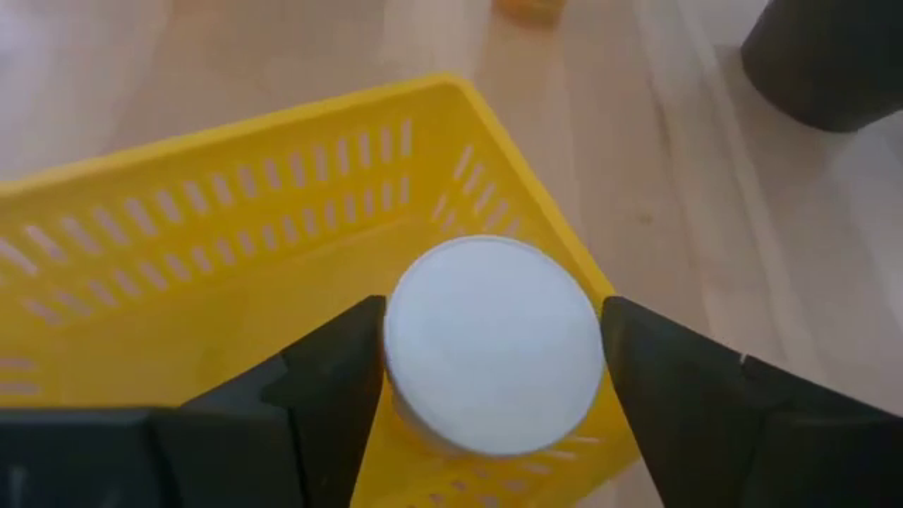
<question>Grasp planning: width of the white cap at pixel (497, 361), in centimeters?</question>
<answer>It measures about 4.4 cm.</answer>
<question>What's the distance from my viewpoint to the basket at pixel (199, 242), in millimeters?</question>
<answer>Its depth is about 135 mm.</answer>
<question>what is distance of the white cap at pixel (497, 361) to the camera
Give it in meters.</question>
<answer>Approximately 0.090 m.</answer>
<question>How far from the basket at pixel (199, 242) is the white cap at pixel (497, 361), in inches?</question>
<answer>Estimated: 3.9 in.</answer>
